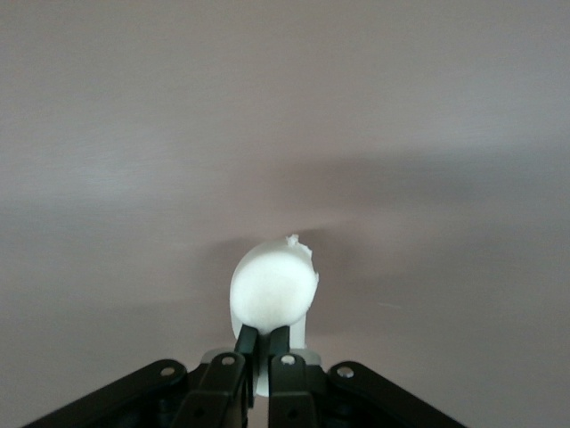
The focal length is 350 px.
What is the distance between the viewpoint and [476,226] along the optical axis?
19.6cm

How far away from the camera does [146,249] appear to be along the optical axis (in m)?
0.195

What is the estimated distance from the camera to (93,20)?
7.10 inches

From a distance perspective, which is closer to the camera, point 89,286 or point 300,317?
point 300,317

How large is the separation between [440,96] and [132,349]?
22.7 centimetres

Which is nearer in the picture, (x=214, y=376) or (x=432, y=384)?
(x=214, y=376)

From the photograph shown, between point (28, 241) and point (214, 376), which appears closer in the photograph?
point (214, 376)

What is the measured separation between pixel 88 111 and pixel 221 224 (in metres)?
0.094

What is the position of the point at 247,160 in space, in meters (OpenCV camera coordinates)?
(-0.022, -0.032, 0.190)

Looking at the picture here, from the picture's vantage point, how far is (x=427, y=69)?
0.186m

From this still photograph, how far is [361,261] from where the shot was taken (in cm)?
19.8

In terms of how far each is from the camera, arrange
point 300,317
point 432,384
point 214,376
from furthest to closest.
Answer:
point 432,384
point 300,317
point 214,376

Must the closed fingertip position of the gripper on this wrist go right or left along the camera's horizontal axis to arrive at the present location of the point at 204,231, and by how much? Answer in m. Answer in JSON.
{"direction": "left", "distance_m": 0.037}

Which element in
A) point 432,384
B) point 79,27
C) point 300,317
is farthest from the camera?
point 432,384

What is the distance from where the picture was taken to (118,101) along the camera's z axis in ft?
0.608

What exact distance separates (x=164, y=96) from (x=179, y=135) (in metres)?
0.022

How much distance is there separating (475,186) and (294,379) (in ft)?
0.496

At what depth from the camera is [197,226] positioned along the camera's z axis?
0.637 ft

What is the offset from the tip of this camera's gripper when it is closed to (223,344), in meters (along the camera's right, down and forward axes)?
(-0.028, 0.012, 0.038)

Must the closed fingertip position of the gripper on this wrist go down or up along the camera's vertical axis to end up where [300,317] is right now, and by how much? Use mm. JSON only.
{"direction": "up", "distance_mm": 19}

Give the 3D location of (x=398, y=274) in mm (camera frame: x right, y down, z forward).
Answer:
(64, 33, 199)

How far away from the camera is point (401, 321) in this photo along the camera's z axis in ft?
0.665

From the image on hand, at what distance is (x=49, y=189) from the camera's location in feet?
0.626

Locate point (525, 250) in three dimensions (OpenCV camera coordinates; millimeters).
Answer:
(138, 19, 198)

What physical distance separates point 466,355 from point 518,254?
6.7cm

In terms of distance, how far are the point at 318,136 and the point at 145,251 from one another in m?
0.117

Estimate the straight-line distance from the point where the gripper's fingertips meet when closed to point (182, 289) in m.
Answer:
0.064
